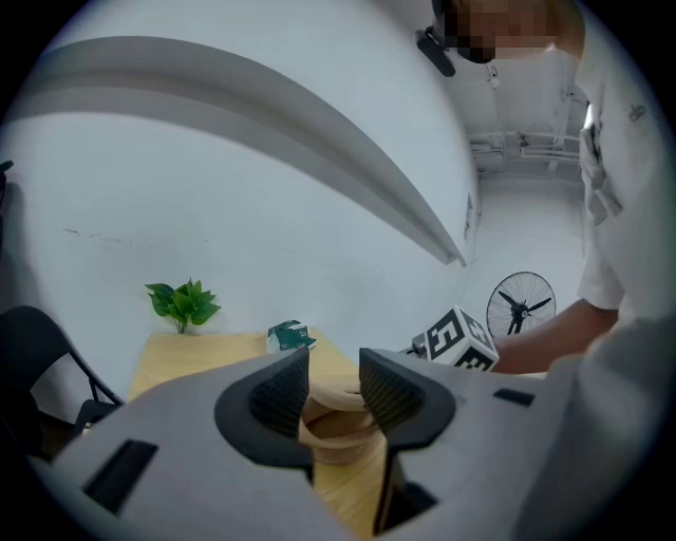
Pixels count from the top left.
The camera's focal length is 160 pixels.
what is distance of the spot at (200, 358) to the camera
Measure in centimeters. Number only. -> 31.2
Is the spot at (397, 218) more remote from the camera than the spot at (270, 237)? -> yes
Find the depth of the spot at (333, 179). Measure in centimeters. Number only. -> 58.7
